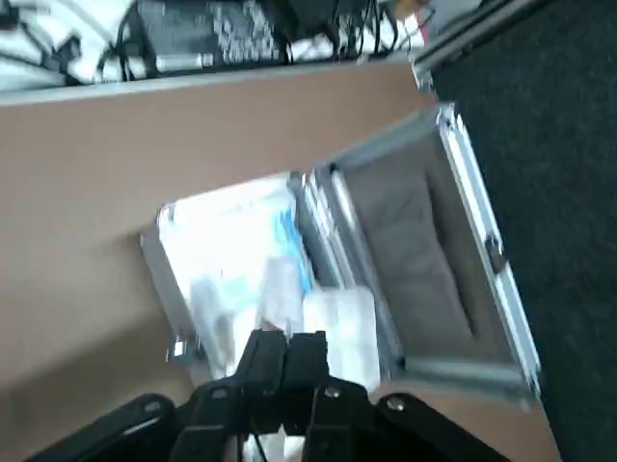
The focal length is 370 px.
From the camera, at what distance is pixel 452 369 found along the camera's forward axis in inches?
14.60

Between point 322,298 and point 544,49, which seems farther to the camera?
point 544,49

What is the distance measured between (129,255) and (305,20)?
1.341 ft

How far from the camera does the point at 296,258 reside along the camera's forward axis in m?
0.398

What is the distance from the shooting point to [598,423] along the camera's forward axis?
2.432 feet

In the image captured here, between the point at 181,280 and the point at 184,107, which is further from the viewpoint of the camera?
the point at 184,107

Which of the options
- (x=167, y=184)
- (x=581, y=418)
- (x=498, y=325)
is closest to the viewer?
(x=498, y=325)

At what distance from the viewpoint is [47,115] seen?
1.251 feet

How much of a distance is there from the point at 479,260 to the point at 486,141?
54.6 centimetres

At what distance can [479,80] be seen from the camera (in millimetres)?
737

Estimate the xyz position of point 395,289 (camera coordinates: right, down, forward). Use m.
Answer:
(0.089, 0.058, 0.396)

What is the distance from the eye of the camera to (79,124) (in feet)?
1.297

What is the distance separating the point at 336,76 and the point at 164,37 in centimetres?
27.5

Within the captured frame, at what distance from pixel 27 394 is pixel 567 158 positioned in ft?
2.724

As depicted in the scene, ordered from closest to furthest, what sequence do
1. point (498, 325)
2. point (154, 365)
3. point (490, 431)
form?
point (498, 325), point (154, 365), point (490, 431)

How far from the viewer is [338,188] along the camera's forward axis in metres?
0.410

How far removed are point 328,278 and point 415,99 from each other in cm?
46.4

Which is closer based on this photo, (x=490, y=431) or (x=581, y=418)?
(x=490, y=431)

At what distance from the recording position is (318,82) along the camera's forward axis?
585 millimetres

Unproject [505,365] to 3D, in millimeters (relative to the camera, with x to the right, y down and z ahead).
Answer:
(172, 115, 327)

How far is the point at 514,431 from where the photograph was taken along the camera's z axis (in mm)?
730

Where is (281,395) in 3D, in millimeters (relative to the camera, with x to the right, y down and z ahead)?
(-9, 47, 110)

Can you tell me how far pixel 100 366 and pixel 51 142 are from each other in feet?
0.767
